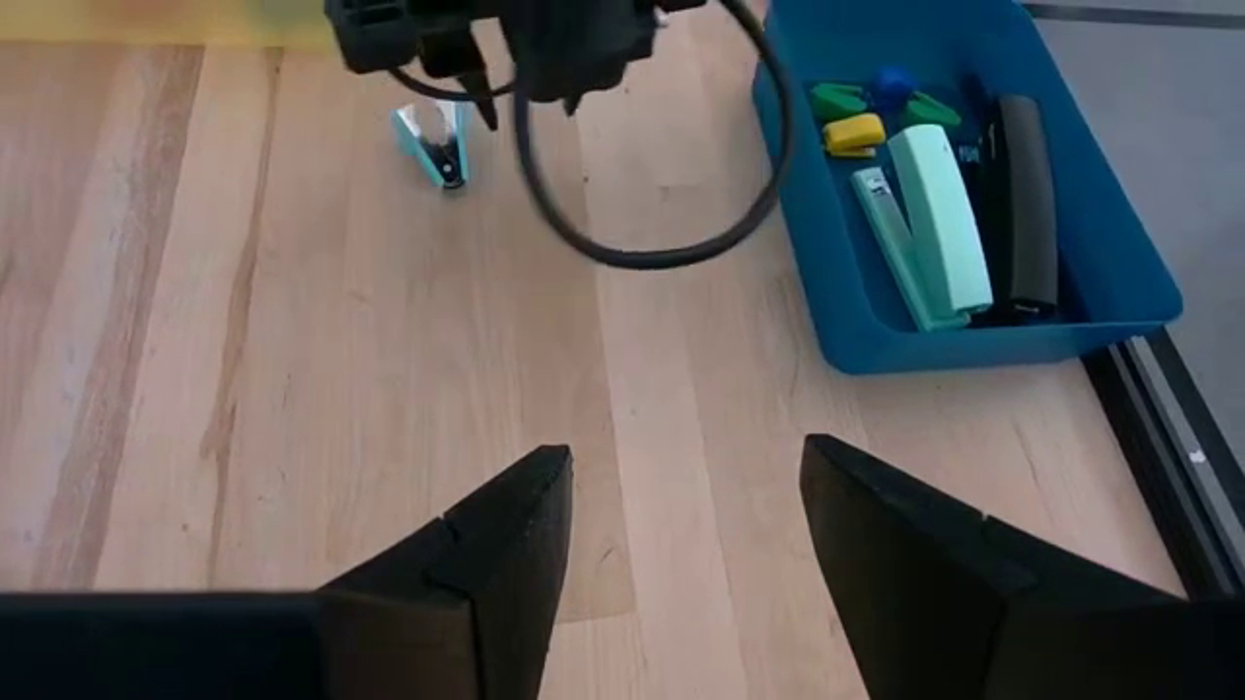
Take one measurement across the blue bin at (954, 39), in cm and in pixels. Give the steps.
True size ≈ 19.2 cm
Edge pixels: (782, 193), (1105, 163)
Apparent size = √((1105 − 782)² + (193 − 163)²) = 324 px
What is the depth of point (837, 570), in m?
0.091
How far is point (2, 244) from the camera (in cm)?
32.9
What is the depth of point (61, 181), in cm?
34.9
